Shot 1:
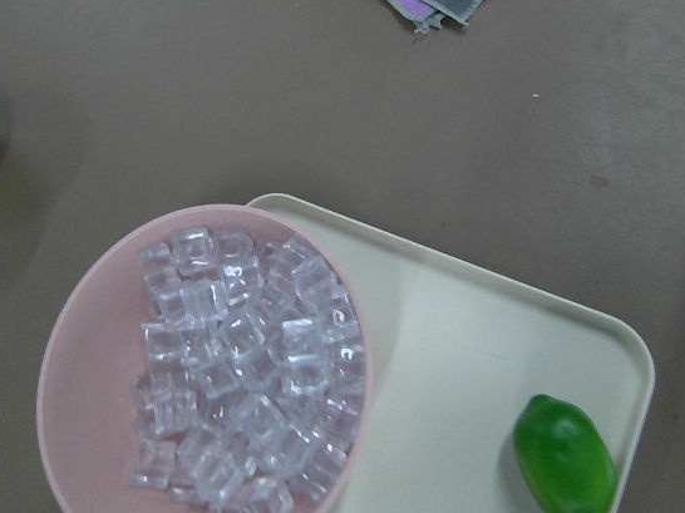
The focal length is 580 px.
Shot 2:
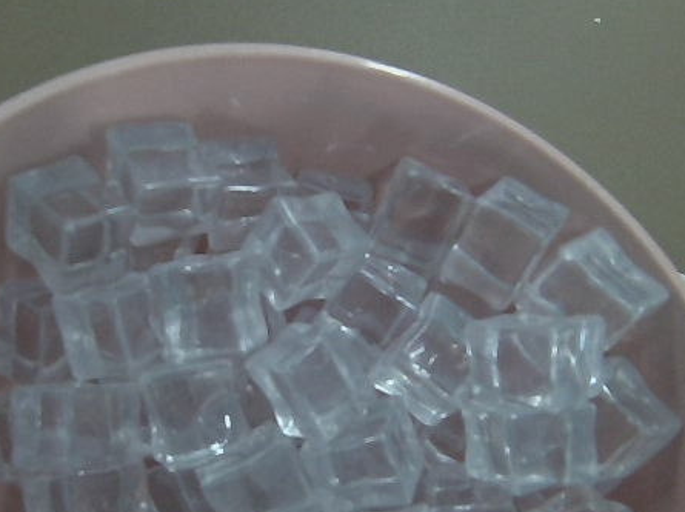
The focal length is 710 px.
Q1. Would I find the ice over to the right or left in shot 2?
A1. Right

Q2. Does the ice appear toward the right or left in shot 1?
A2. Left

